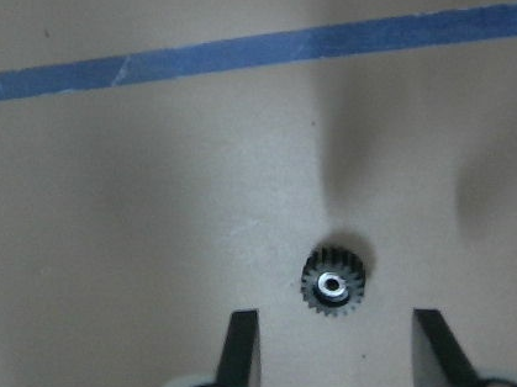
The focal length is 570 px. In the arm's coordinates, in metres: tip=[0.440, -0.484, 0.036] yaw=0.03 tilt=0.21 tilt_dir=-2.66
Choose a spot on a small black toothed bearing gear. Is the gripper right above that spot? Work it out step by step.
Small black toothed bearing gear: at (332, 277)
Spot straight below the gripper: (347, 284)
Error right in the picture ≈ -0.005 m
Error up in the picture ≈ 0.002 m
Picture right, in the arm's axes = (cos(yaw), sin(yaw)) = (cos(0.03), sin(0.03)) = (1.000, 0.030)
Picture up, in the arm's axes = (-sin(yaw), cos(yaw)) = (-0.030, 1.000)
Move = error right × picture right + error up × picture up = -0.005 × (1.000, 0.030) + 0.002 × (-0.030, 1.000) = (-0.005, 0.002) m
New position = tip + move = (0.440, -0.484) + (-0.005, 0.002) = (0.435, -0.482) m
Distance to move = √((-0.005)² + 0.002²) = 0.005 m
Lined up (within 0.02 m)? 0.005 < 0.02, so yes
